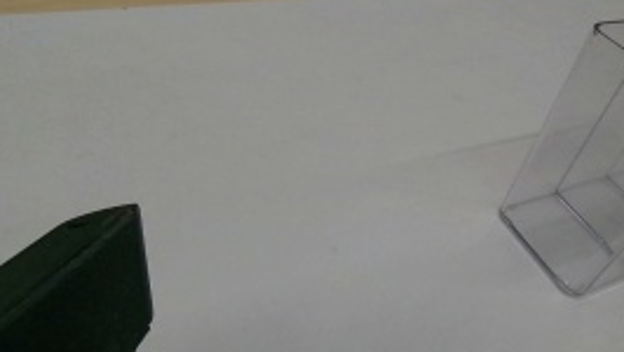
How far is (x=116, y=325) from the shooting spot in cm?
7.8

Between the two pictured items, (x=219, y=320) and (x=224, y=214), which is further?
(x=224, y=214)

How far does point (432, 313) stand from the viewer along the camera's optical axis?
0.206 meters

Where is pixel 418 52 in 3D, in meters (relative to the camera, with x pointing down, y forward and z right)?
(-0.086, 0.361, 0.076)

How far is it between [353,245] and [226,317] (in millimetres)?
65

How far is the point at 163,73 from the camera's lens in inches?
12.05

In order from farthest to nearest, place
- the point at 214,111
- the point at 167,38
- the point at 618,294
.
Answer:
the point at 167,38 > the point at 214,111 > the point at 618,294

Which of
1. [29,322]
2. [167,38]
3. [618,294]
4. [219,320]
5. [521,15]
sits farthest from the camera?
[521,15]

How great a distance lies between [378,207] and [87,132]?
0.147 meters

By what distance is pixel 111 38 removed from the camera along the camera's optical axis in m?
0.325

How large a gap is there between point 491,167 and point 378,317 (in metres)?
0.123

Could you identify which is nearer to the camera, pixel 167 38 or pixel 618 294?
pixel 618 294

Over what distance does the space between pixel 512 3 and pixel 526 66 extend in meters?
0.106

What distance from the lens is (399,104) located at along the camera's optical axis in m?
0.313

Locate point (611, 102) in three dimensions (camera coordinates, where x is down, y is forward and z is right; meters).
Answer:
(-0.028, 0.183, 0.112)

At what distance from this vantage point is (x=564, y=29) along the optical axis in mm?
420

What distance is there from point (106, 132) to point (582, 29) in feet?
1.260

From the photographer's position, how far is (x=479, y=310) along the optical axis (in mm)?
209

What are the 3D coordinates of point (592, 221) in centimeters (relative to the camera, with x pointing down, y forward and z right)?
(1.9, 20.6, 12.0)

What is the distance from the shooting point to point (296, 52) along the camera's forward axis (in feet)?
1.117

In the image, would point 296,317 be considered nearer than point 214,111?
Yes

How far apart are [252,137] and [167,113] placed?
4.7 centimetres

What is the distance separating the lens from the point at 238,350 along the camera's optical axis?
0.186 metres
